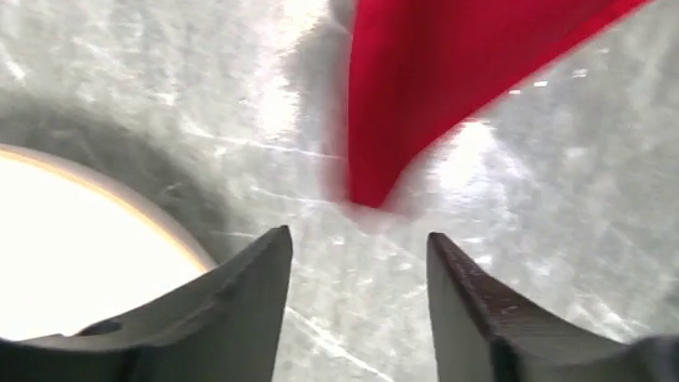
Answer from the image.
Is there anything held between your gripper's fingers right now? No, the space between the fingers is empty.
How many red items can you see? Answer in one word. One
hmm, the rounded cream plate at column 53, row 246... left of my hand or right? Left.
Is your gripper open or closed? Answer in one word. Open
Robot, how far forward along the gripper's pointing direction is the rounded cream plate at column 53, row 246 from your fingertips? 3.3 cm.
